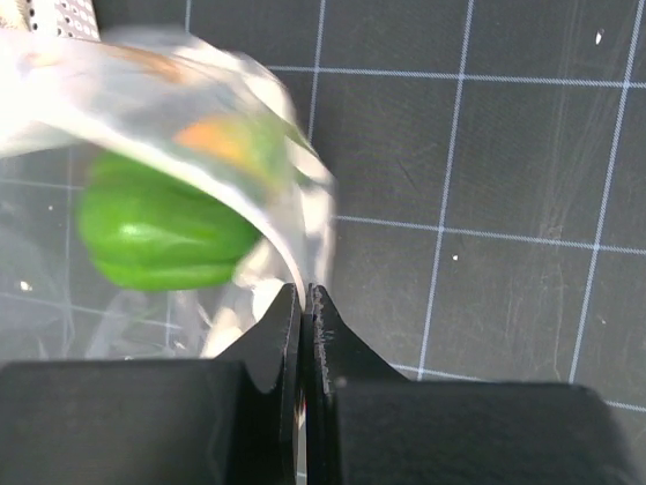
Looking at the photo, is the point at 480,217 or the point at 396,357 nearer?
the point at 480,217

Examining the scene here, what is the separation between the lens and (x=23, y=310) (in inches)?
16.26

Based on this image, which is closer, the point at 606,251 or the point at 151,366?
the point at 151,366

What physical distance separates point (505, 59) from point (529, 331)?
19.2cm

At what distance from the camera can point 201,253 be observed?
186 millimetres

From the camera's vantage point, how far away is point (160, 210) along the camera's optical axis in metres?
0.175

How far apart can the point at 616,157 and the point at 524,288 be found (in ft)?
0.346

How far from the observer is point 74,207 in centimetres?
39.1

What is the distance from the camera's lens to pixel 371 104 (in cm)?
33.1

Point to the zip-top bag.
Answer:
[286,208]

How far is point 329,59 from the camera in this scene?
0.333 metres

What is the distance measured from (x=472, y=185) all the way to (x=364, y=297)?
0.114m

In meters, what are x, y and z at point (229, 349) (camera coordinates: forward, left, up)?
(0.090, 0.019, -0.021)

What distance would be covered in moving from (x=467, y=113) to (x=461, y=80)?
0.93 inches

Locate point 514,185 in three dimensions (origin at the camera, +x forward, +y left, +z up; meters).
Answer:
(0.318, -0.134, 0.040)

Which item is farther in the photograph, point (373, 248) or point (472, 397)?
point (373, 248)

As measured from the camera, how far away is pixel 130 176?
0.172 meters

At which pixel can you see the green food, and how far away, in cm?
[165,223], 17.6 cm

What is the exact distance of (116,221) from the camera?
17.1 cm
